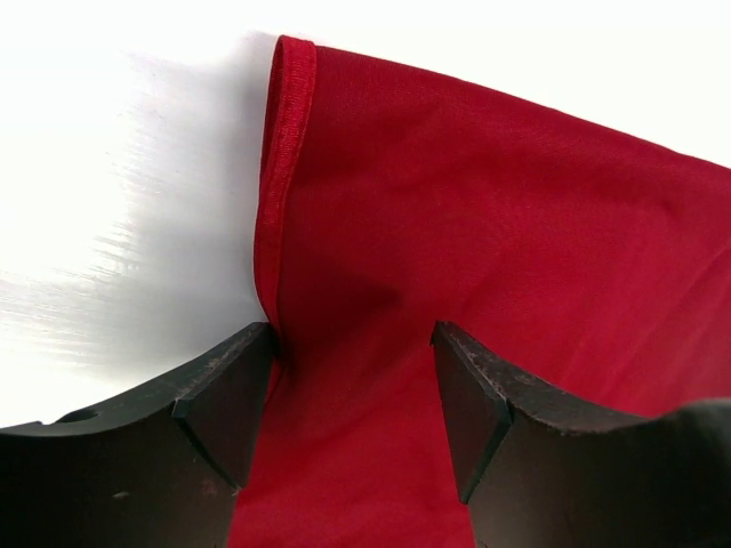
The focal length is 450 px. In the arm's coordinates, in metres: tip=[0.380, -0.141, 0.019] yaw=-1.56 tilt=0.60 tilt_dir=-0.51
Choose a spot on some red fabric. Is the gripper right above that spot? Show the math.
Red fabric: pixel (427, 196)
Spot straight below the gripper: (346, 322)
Offset right in the picture ≈ 0.027 m
Offset up in the picture ≈ 0.042 m
Picture right, in the arm's axes = (cos(yaw), sin(yaw)) = (cos(-1.56), sin(-1.56)) = (0.011, -1.000)
Picture up, in the arm's axes = (-sin(yaw), cos(yaw)) = (1.000, 0.011)
Move = offset right * picture right + offset up * picture up = 0.027 * (0.011, -1.000) + 0.042 * (1.000, 0.011) = (0.042, -0.027) m
New position = tip + move = (0.380, -0.141) + (0.042, -0.027) = (0.422, -0.168) m
Distance to move = sqrt(0.042^2 + (-0.027)^2) = 0.050 m
Lined up (within 0.02 m)? 0.050 >= 0.02, so no
